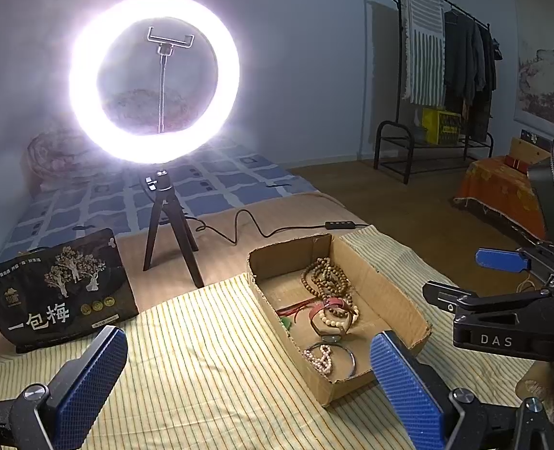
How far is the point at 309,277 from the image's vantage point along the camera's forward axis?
0.494 m

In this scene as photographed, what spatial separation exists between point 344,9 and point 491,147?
1.904 m

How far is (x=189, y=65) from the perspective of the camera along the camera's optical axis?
385 mm

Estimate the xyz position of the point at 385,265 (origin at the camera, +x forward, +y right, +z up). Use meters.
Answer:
(0.523, 0.203, -0.073)

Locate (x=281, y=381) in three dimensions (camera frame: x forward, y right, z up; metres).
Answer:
(0.324, 0.009, -0.187)

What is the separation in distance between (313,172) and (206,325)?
170.3cm

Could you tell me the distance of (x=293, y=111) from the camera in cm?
188.1

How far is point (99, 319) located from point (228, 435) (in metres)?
0.253

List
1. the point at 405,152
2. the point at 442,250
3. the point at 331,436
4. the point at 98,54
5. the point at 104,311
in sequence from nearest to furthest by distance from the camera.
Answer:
the point at 331,436, the point at 98,54, the point at 104,311, the point at 442,250, the point at 405,152

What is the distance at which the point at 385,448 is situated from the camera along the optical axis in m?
0.240

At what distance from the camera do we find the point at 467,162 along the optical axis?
8.133ft

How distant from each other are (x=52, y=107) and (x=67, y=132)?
0.594 feet

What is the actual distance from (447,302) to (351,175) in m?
1.854

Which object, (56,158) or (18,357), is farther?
(56,158)

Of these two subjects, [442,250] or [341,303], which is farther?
[442,250]

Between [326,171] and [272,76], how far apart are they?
2.407ft

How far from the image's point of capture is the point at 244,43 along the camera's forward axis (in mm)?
1538

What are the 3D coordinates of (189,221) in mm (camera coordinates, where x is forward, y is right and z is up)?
(684, -206, 11)

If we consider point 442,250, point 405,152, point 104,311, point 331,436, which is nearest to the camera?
point 331,436

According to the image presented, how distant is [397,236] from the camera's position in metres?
1.283

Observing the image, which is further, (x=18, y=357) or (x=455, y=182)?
(x=455, y=182)

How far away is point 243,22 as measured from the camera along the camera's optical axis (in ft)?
4.829

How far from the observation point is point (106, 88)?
1.035ft
